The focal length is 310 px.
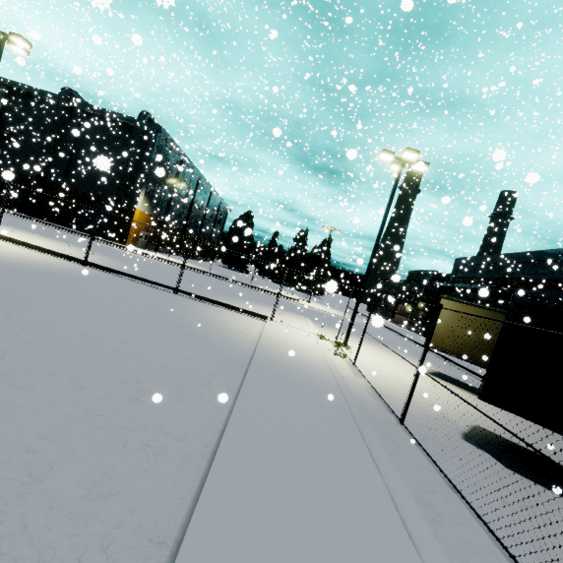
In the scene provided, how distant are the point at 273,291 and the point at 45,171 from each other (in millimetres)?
31910

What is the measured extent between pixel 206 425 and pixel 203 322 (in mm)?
7328

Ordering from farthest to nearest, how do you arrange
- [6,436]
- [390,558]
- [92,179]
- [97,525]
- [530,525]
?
[92,179]
[530,525]
[6,436]
[390,558]
[97,525]

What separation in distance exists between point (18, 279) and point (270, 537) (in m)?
11.4

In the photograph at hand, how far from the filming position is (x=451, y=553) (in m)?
3.81

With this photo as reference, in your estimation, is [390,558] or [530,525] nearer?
[390,558]

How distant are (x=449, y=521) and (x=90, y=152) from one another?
49573mm

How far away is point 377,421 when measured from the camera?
737cm

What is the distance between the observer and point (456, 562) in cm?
370

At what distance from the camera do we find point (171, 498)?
3.37m

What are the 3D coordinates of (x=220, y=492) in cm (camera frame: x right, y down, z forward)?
(-68, 236, 345)

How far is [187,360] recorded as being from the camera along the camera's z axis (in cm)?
757

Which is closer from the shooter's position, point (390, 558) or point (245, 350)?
point (390, 558)

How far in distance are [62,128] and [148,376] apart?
48131mm

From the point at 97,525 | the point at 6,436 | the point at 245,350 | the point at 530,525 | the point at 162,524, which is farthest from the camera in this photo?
the point at 245,350

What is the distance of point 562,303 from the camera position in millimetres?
7250

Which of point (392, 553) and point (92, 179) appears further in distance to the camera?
point (92, 179)

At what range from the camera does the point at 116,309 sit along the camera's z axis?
33.3 feet

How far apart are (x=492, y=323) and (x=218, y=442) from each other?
14485mm

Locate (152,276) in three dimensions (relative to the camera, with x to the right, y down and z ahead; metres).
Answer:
(-8.05, -0.29, 19.53)

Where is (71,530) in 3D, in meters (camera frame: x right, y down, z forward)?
(-1.84, 2.18, 2.70)

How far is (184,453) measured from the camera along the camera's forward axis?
416 centimetres

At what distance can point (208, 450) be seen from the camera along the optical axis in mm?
4372
